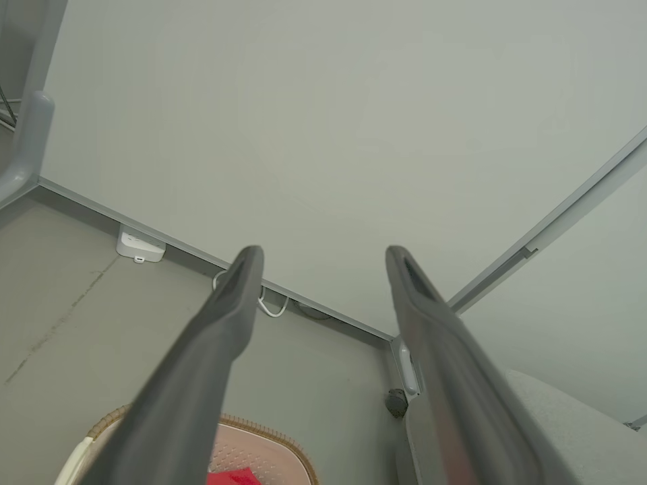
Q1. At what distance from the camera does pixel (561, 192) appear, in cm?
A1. 68.7cm

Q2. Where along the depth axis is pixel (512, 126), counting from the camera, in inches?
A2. 23.8in

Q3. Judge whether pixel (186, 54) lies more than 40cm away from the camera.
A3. yep

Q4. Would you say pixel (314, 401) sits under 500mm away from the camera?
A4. nope

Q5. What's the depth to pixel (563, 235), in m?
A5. 0.752m

